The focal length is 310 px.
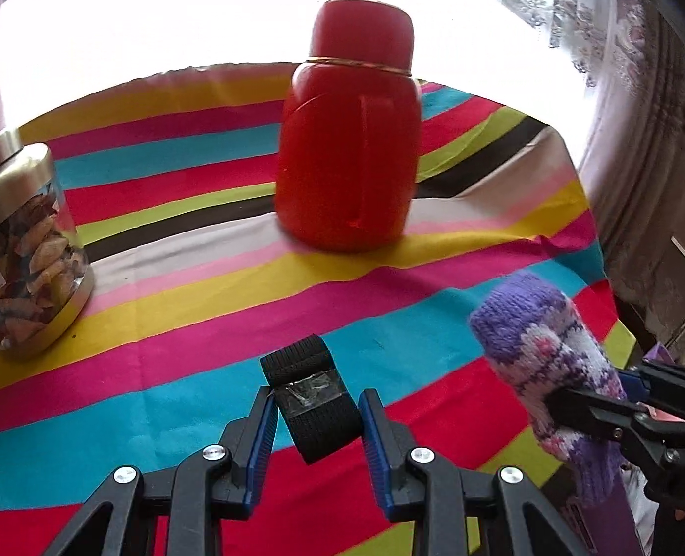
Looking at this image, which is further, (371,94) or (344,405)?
(371,94)

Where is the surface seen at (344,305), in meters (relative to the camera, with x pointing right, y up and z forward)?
(0.002, -0.020, 0.218)

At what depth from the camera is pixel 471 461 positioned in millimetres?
139

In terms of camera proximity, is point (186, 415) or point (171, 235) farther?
point (171, 235)

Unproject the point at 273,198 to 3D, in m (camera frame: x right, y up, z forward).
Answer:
(-0.077, 0.092, 0.335)

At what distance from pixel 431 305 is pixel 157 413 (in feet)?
0.668

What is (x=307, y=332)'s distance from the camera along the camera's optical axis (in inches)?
7.71

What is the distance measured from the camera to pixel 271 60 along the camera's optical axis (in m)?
0.385

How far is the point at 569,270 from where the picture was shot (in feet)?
1.017

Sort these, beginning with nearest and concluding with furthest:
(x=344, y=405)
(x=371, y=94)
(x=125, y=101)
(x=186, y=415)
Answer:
(x=344, y=405)
(x=186, y=415)
(x=371, y=94)
(x=125, y=101)

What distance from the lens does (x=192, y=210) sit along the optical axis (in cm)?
30.4

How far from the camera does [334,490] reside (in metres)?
0.121

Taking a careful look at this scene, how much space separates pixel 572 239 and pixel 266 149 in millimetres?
449

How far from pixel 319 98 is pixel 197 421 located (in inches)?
9.27

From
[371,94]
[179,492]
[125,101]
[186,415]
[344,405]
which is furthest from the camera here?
[125,101]

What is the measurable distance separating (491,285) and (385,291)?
10.7 cm

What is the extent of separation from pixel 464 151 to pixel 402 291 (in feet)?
0.977

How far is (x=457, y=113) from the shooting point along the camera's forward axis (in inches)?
16.51

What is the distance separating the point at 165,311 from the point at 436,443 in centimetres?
20.0

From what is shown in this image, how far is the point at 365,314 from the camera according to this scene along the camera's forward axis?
0.214 m

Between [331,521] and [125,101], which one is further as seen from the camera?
[125,101]

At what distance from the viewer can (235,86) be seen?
0.364 m

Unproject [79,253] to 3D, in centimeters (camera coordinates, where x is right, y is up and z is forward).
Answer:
(-20.6, 2.7, 17.6)
